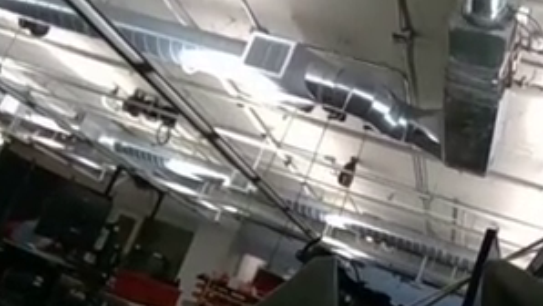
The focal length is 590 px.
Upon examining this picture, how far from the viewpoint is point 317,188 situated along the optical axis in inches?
194.04

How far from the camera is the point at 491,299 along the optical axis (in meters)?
0.096

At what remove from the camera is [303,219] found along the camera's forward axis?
4.841m

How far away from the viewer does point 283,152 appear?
5.044m

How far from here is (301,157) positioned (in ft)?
16.421

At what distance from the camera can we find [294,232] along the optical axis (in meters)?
4.765

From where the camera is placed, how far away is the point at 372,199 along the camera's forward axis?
16.025ft

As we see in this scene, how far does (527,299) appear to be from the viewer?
0.081 meters
